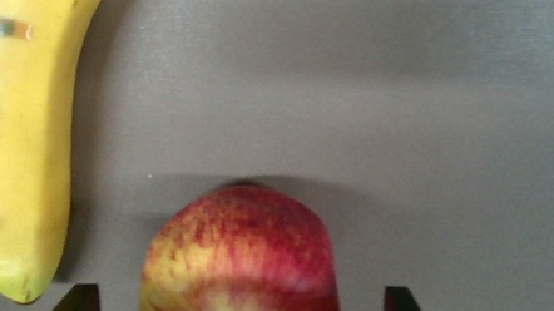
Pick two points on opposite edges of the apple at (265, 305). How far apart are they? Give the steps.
Actual size ≈ 5.9 cm
Edge pixels: (139, 305), (339, 305)
Apparent size = 339 - 139 = 200 px
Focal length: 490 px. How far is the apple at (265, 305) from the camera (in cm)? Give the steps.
Depth = focal length × actual size / apparent size = 490 × 5.9 / 200 = 14.5 cm
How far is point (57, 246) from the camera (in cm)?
18.0
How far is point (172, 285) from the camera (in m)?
0.14
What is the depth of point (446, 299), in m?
0.20
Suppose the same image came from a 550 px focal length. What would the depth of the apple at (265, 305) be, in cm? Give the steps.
Depth = focal length × actual size / apparent size = 550 × 5.9 / 200 = 16.2 cm
